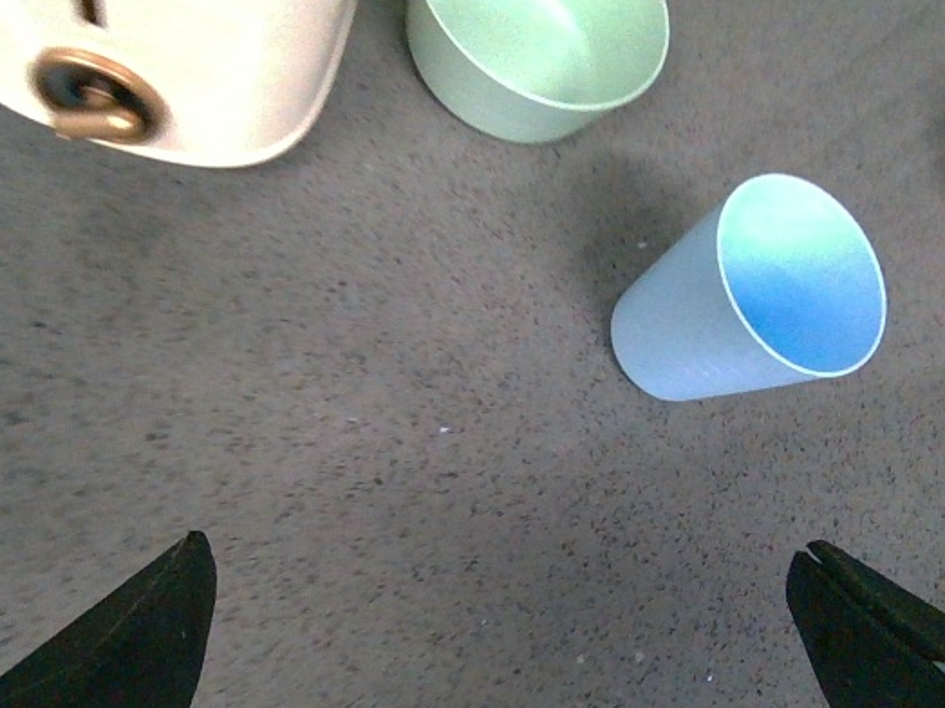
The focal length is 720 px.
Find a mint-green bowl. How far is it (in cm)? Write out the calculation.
Location: (530, 53)
Edges: (412, 55), (665, 55)
Size in pixels = 665 - 412 = 253 px
Real size: about 11.2 cm
Depth = focal length * real size / size in pixels = 720 * 11.2 / 253 = 31.9 cm
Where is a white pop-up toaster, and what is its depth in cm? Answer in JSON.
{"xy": [181, 65], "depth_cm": 20.2}
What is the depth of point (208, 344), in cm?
25.9
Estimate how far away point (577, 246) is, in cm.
33.0
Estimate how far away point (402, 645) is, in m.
0.256
